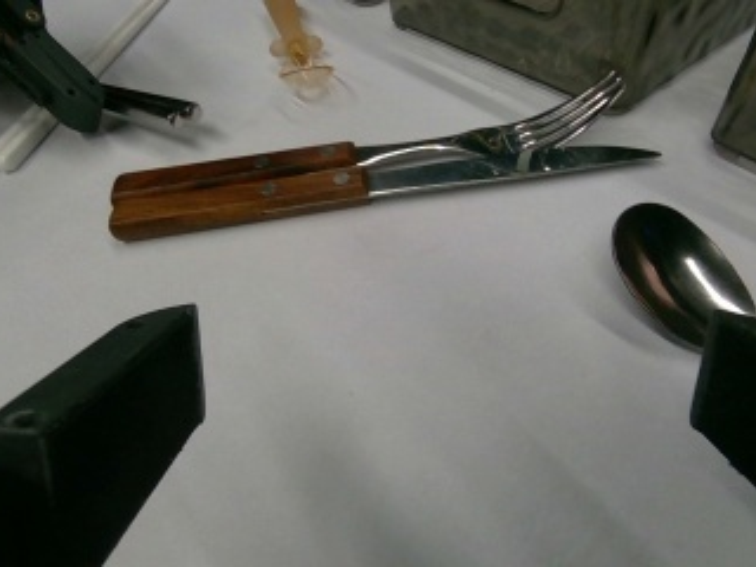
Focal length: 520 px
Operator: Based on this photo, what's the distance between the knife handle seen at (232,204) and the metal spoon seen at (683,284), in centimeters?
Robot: 15.0
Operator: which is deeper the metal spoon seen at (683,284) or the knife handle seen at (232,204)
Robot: knife handle
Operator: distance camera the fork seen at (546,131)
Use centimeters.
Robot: 19.9
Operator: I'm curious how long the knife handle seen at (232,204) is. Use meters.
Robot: 0.097
